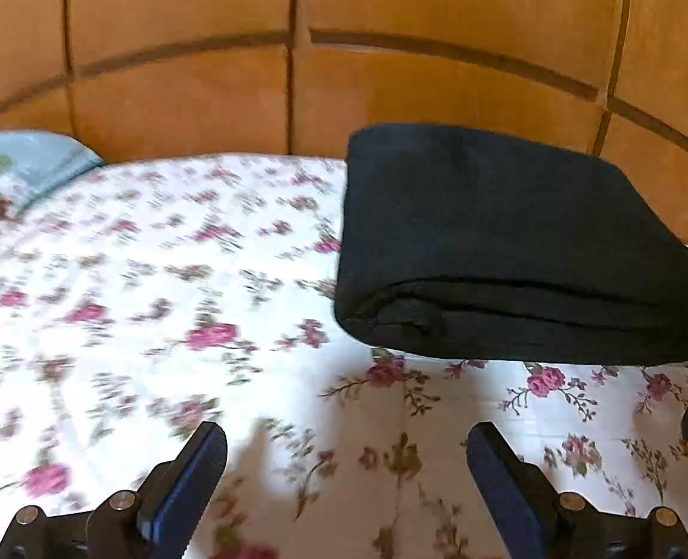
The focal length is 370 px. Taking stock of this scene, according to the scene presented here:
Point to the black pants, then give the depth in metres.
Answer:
[514, 247], 0.175 metres

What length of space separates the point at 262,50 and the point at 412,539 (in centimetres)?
48.7

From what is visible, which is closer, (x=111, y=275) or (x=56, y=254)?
(x=111, y=275)

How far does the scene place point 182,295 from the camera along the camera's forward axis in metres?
0.215

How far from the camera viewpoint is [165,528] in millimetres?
59

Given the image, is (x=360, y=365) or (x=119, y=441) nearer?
(x=119, y=441)

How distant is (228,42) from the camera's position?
0.378 metres

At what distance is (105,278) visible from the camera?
0.748ft

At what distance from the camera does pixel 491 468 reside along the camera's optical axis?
85mm

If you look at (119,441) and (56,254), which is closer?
(119,441)

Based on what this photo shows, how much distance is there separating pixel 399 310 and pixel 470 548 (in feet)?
0.373

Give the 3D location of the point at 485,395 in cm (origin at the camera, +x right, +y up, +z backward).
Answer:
(7.1, -5.7, -16.7)

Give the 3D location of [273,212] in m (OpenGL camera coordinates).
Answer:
(-0.059, 0.057, -0.304)

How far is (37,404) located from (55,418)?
19mm

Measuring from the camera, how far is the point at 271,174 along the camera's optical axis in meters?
0.372

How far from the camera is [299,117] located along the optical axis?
1.424 ft

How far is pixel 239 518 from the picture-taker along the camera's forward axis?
112 millimetres

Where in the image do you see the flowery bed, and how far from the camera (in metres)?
(115, 325), 0.190 metres

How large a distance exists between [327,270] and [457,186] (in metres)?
0.101
